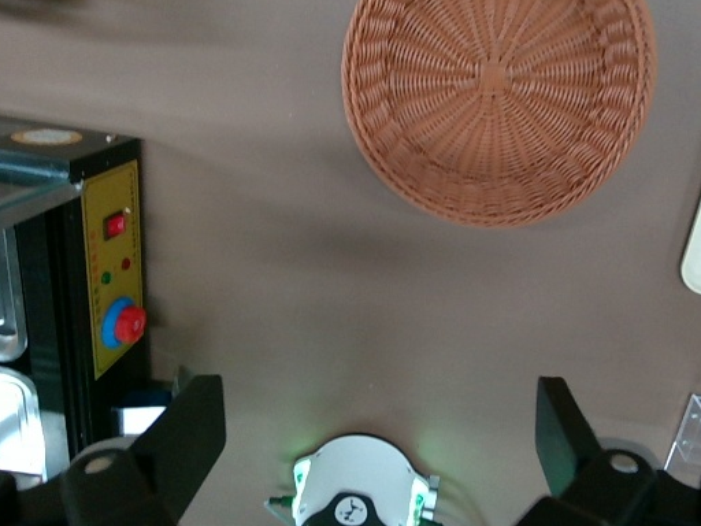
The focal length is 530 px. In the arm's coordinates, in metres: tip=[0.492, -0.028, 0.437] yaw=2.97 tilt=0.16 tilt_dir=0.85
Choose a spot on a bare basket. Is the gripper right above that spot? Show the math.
Bare basket: pixel (497, 66)
Spot straight below the gripper: (442, 145)
Gap right in the picture ≈ 0.056 m
Gap up in the picture ≈ 0.081 m
Picture right, in the arm's axes = (cos(yaw), sin(yaw)) = (cos(2.97), sin(2.97)) = (-0.985, 0.171)
Picture up, in the arm's axes = (-sin(yaw), cos(yaw)) = (-0.171, -0.985)
Move = gap right × picture right + gap up × picture up = 0.056 × (-0.985, 0.171) + 0.081 × (-0.171, -0.985) = (-0.069, -0.070) m
New position = tip + move = (0.492, -0.028) + (-0.069, -0.070) = (0.423, -0.098) m
Distance to move = √((-0.069)² + (-0.070)²) = 0.098 m
Lined up (within 0.02 m)? 0.098 ≥ 0.02, so no
